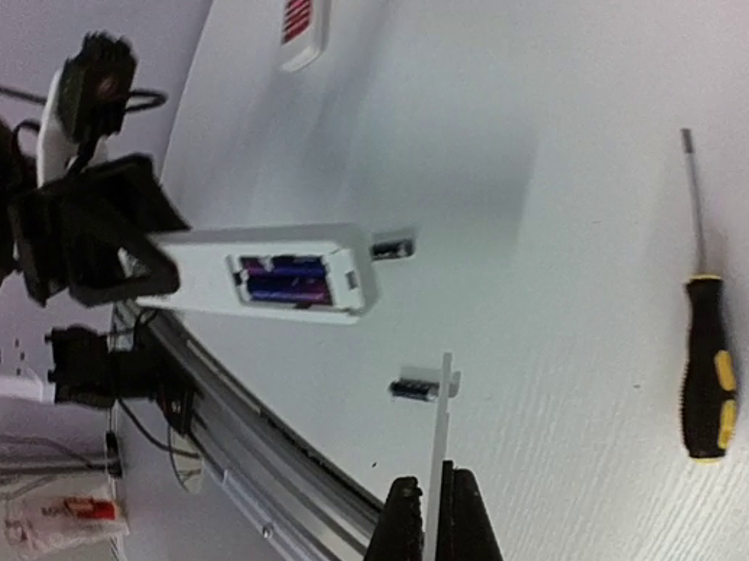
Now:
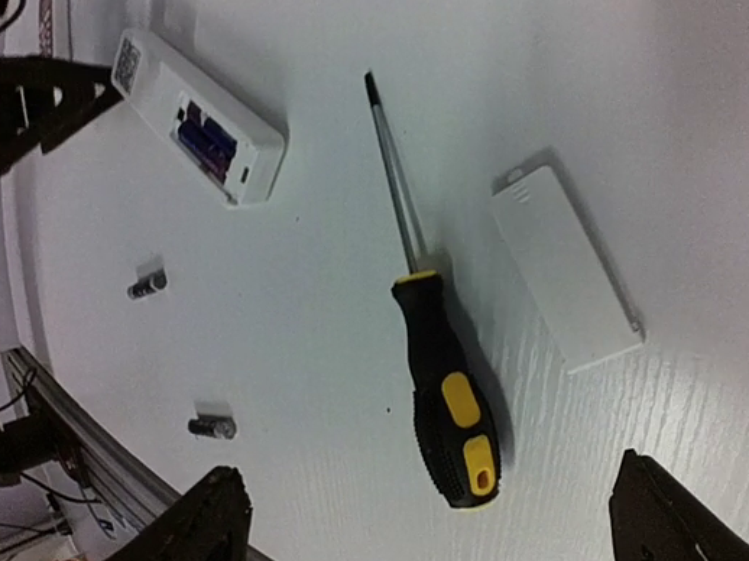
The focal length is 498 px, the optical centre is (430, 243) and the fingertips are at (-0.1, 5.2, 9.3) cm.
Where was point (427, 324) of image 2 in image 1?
[708, 312]
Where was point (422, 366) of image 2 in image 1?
[701, 343]
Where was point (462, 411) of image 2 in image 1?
[724, 379]
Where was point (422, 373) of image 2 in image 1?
[700, 348]
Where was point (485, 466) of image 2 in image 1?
[728, 425]
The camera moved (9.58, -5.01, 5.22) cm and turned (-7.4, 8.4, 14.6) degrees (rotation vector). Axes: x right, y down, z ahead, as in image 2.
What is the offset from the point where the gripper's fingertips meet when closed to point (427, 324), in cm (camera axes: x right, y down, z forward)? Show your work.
Match in image 1: (708, 312)
Lens distortion: too large to triangulate
Depth by eye: about 16.0 cm
Right of the camera = (x - centre x) * depth / focal length = (427 - 430) * 16.0 / 498 = -0.1 cm
Down from the camera = (y - centre y) * depth / focal length = (324 - 243) * 16.0 / 498 = 2.6 cm
Offset = (right, down, depth) - fingertips = (-0.1, 2.6, 16.0) - (-0.1, 5.2, 9.3) = (0.0, -2.6, 6.7) cm
Between the fingers? no
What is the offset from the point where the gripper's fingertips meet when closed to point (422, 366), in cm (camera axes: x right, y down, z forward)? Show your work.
Match in image 1: (701, 343)
Lens distortion: too large to triangulate
Depth by eye: about 15.8 cm
Right of the camera = (x - centre x) * depth / focal length = (422 - 430) * 15.8 / 498 = -0.3 cm
Down from the camera = (y - centre y) * depth / focal length = (366 - 243) * 15.8 / 498 = 3.9 cm
Offset = (right, down, depth) - fingertips = (-0.3, 3.9, 15.8) - (-0.1, 5.2, 9.3) = (-0.2, -1.3, 6.5) cm
Between the fingers? no
